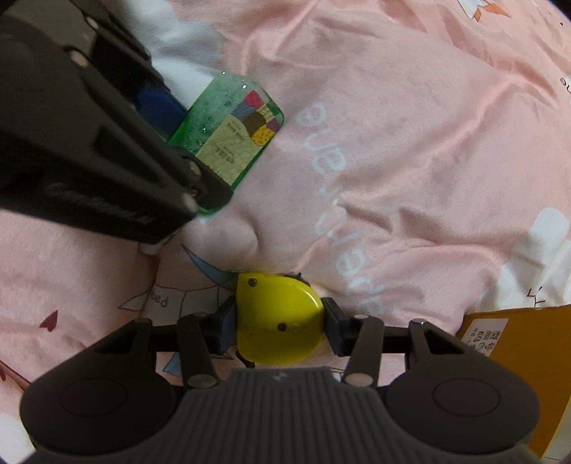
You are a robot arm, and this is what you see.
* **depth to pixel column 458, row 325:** 0.144 metres
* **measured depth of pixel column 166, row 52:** 0.115 metres
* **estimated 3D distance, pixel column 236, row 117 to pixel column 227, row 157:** 0.022 metres
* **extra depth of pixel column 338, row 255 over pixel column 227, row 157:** 0.021 metres
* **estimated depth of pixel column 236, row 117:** 0.122 metres
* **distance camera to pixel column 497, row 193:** 0.132 metres
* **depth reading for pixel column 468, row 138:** 0.140 metres
